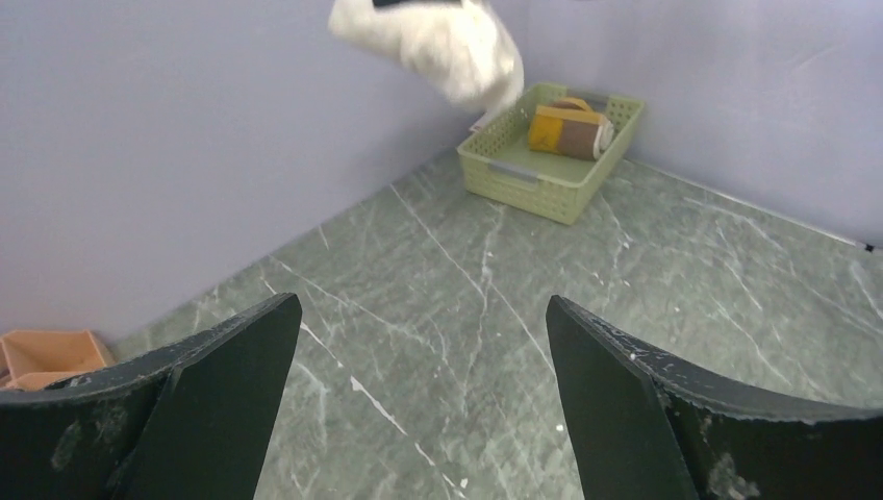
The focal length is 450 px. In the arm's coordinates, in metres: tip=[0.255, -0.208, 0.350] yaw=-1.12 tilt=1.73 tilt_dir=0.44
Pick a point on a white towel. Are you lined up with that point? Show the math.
White towel: pixel (446, 39)
Spot straight below the gripper: below the image
Error right in the image: about 0.008 m
Error up in the image: about 0.280 m
Image right, in the arm's axes = (cos(yaw), sin(yaw)) = (cos(-1.12), sin(-1.12)) = (0.436, -0.900)
Image up, in the arm's axes = (-sin(yaw), cos(yaw)) = (0.900, 0.436)
Move = error right * image right + error up * image up = 0.008 * (0.436, -0.900) + 0.280 * (0.900, 0.436) = (0.255, 0.115) m
Goal = tip + move = (0.255, -0.208) + (0.255, 0.115) = (0.510, -0.093) m
Length of the move = sqrt(0.255^2 + 0.115^2) = 0.280 m
Lined up (within 0.02 m)? 0.280 >= 0.02, so no
